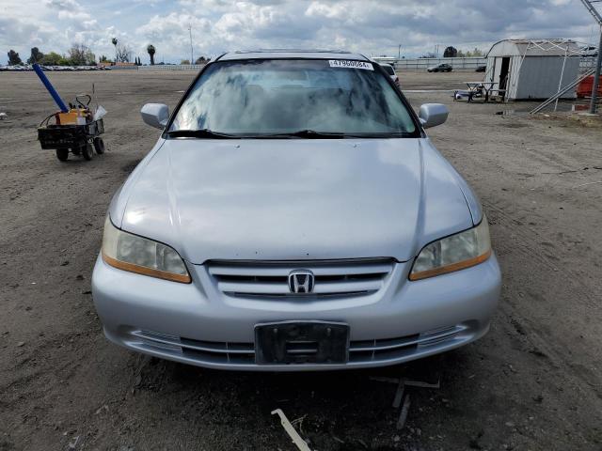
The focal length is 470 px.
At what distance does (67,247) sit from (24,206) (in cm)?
168

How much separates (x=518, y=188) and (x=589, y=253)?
2.13 metres

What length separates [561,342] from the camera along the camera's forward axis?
2.76 meters

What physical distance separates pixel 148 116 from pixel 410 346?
9.08ft

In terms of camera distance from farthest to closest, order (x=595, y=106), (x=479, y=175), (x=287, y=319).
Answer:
1. (x=595, y=106)
2. (x=479, y=175)
3. (x=287, y=319)

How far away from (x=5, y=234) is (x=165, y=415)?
10.7ft

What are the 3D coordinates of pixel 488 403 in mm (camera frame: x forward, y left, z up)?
(2262, -900, -855)

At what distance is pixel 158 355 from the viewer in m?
2.06

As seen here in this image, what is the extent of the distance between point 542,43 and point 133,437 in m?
20.5

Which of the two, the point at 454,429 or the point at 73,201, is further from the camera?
the point at 73,201

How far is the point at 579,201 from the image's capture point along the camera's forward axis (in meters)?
5.43

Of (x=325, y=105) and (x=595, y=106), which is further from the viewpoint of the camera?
(x=595, y=106)

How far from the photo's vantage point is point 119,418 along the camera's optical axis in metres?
2.18

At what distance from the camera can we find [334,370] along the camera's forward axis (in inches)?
77.3

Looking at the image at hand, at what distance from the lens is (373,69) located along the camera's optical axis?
11.8 feet

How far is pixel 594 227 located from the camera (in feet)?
15.1

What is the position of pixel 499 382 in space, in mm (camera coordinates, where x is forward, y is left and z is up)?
(2402, -1009, -803)

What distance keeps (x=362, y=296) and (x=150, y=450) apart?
44.0 inches

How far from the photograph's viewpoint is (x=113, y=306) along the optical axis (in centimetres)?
202

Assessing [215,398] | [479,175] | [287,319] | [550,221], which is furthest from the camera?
[479,175]

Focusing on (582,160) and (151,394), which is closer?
(151,394)

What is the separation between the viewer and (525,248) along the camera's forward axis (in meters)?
4.09

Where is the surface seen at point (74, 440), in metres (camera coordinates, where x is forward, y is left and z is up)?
(2.06, 0.99, -0.94)
